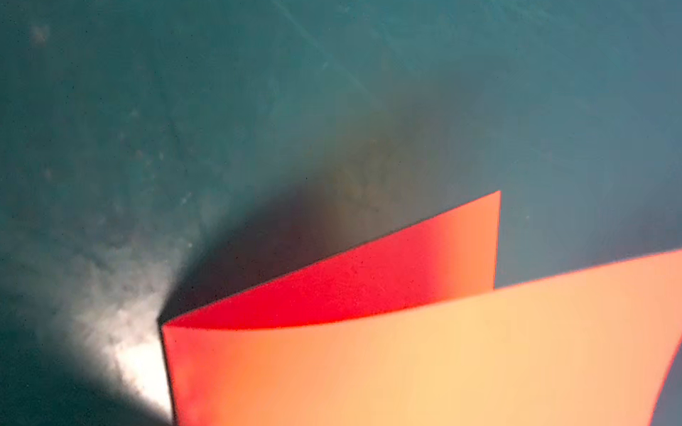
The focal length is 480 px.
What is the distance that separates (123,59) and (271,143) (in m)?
0.031

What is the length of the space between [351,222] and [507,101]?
0.185ft

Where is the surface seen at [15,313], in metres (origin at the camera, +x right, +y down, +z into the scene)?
(-0.049, 0.014, 0.062)

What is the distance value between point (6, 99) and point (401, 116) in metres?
0.080

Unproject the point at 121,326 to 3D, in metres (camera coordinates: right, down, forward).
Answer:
(-0.037, 0.018, 0.075)

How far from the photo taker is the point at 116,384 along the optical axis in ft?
0.251

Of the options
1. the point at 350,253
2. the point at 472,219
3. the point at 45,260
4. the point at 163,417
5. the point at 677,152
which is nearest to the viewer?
the point at 45,260

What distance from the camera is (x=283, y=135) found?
0.090 meters

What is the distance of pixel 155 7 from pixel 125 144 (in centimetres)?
2.0

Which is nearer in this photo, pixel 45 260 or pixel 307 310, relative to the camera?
pixel 45 260

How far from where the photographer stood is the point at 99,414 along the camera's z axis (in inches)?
2.97

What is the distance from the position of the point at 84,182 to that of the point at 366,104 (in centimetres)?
6.0

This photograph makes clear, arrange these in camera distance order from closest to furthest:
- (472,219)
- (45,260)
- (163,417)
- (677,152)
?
(45,260) → (163,417) → (472,219) → (677,152)

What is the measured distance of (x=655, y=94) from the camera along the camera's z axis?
0.640 feet

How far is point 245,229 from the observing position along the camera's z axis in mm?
89

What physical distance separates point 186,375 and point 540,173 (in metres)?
0.116

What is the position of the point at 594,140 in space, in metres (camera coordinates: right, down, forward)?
(0.073, -0.021, 0.174)

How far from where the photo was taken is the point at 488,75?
0.130 m

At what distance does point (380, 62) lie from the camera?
0.340 ft

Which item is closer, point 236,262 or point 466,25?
point 236,262

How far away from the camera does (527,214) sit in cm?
15.7

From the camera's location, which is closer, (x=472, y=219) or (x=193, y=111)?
(x=193, y=111)

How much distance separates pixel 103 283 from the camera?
7.1 cm
